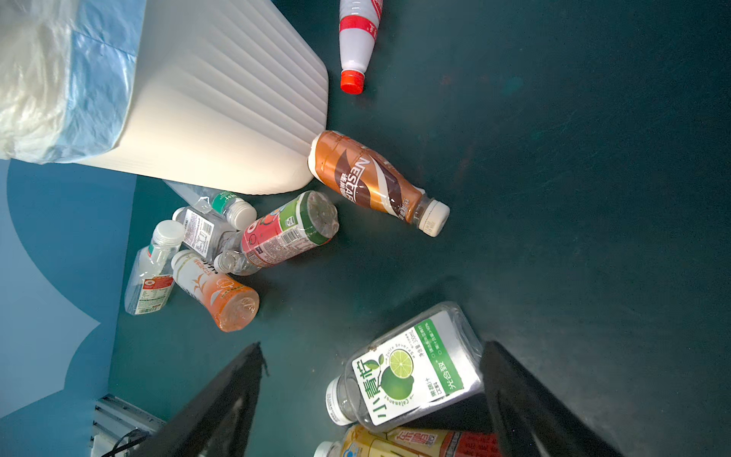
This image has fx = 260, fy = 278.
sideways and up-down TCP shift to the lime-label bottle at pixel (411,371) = 41 millimetres to the right / 128 millimetres down.
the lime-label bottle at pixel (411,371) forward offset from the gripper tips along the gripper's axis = 78 millimetres.
